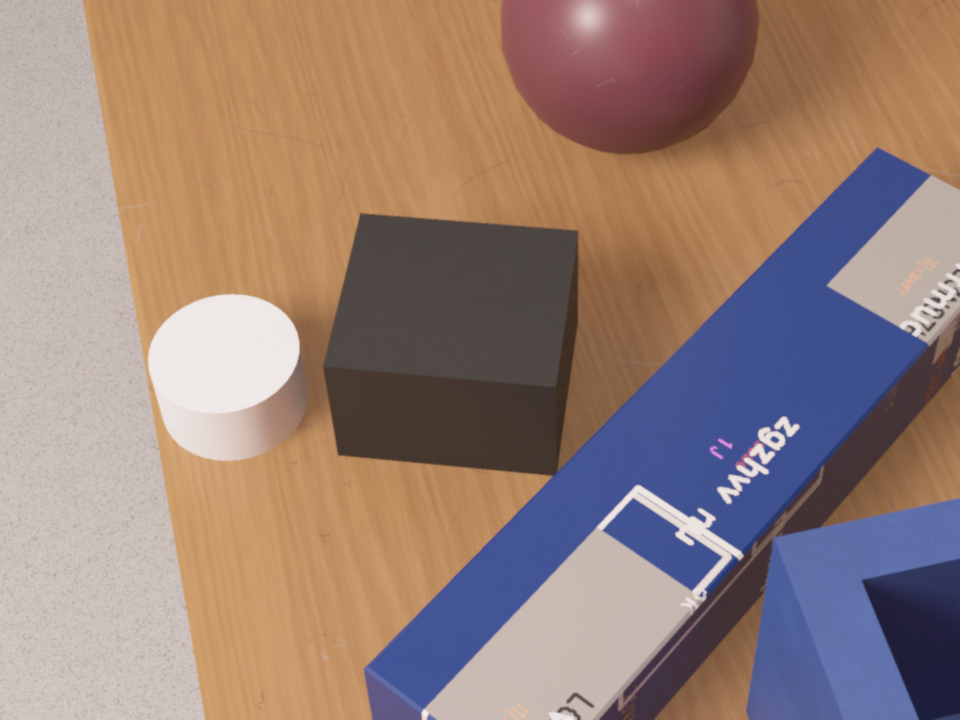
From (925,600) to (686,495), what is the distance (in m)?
0.069

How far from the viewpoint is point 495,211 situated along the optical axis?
0.536 m

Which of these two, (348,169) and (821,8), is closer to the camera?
(348,169)

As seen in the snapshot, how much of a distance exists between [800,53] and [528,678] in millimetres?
250

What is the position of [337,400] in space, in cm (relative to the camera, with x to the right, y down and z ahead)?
(-3.6, 1.0, 46.6)

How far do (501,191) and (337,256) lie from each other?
5.2 cm

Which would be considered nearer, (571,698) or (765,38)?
(571,698)

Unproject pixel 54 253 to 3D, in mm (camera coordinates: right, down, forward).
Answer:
(-326, -82, 1428)

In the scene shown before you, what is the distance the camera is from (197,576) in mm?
464

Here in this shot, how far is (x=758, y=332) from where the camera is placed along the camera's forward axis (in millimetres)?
462

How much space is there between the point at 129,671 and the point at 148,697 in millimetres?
24

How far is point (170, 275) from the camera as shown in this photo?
1.725 feet

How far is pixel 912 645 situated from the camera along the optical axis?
398mm

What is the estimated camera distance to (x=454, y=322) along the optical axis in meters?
0.463

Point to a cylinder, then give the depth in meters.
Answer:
(229,377), 0.476 meters

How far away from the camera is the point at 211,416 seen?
1.543 ft

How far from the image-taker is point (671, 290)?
0.516 metres

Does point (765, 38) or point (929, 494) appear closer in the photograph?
point (929, 494)
